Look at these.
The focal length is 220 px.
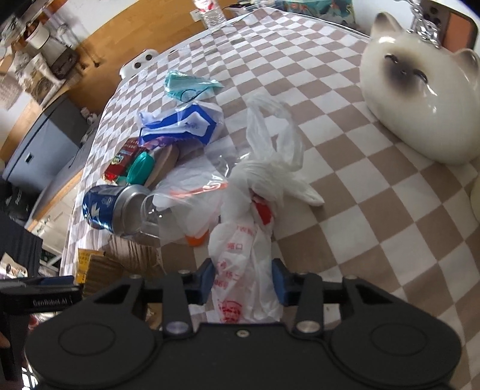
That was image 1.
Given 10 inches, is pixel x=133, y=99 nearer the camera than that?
no

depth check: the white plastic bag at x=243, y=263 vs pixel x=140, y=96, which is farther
pixel x=140, y=96

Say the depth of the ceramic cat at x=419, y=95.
about 5.1 inches

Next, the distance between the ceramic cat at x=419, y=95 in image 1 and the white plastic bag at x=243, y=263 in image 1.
about 7.8 inches

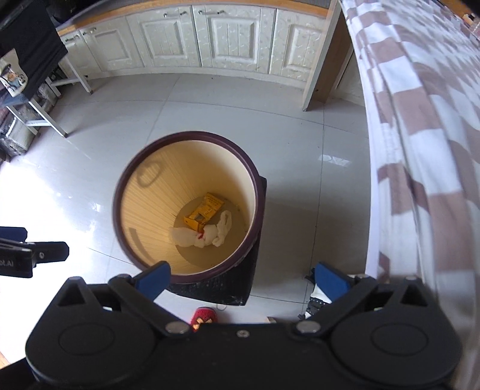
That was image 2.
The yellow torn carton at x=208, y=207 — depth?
about 21.7 inches

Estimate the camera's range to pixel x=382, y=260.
about 4.6 inches

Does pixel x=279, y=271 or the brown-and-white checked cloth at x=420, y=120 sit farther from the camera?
pixel x=279, y=271

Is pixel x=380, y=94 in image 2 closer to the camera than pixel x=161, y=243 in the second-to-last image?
yes

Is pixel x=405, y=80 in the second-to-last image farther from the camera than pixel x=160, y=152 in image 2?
no

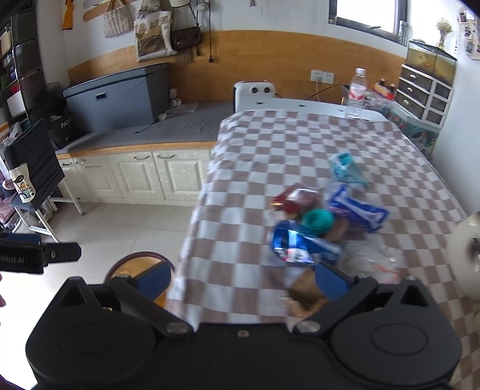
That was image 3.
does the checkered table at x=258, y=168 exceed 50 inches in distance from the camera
no

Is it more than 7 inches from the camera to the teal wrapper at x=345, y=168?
yes

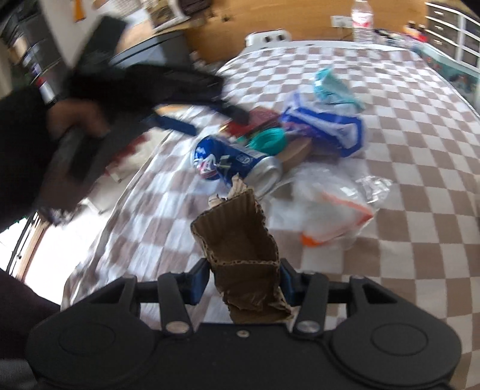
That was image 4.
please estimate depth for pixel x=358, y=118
about 8.3 inches

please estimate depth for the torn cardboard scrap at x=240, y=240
about 5.5 inches

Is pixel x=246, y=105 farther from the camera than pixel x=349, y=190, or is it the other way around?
pixel x=246, y=105

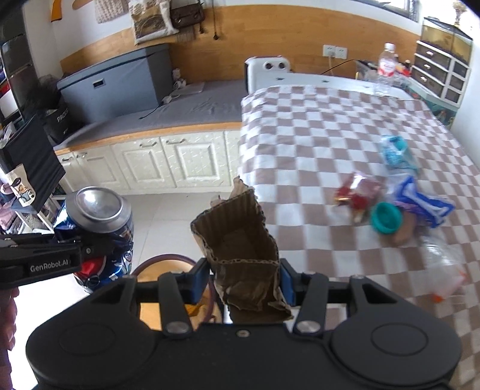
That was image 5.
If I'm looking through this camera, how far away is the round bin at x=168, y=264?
about 22.2 inches

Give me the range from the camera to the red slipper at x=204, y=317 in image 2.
about 27.0 inches

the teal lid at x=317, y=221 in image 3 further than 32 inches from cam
no

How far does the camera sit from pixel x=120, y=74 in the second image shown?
about 40.4 inches

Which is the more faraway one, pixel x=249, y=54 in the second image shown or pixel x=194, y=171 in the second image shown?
pixel x=249, y=54 in the second image shown

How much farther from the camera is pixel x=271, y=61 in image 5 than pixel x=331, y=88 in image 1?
26.5 inches

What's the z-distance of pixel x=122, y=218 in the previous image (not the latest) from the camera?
about 11.0 inches

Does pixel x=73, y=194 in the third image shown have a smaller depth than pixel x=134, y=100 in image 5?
no

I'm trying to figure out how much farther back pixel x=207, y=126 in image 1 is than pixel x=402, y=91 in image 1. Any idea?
about 4.2 inches

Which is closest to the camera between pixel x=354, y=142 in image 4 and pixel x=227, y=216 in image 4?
pixel x=227, y=216 in image 4

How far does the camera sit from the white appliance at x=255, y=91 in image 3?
about 42.8 inches

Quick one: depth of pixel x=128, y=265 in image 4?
about 9.1 inches

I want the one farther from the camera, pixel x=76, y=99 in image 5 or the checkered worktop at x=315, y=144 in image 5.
pixel x=76, y=99 in image 5

